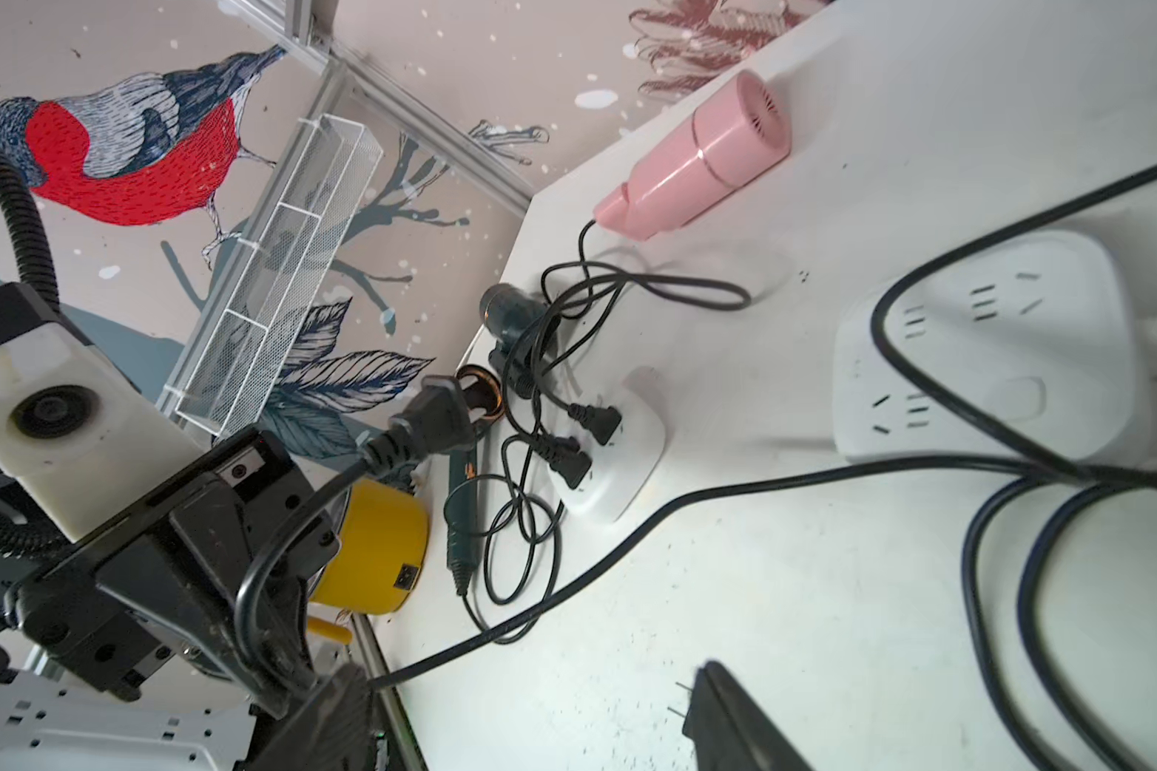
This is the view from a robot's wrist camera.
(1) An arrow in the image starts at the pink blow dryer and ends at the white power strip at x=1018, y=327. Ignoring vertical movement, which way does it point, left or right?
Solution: Right
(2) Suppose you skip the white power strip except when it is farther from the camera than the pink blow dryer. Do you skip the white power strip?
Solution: Yes
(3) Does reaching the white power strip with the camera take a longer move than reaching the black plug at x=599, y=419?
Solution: No
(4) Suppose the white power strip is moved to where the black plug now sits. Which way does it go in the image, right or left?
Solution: Left
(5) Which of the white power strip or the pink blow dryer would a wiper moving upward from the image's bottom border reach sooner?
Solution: The white power strip
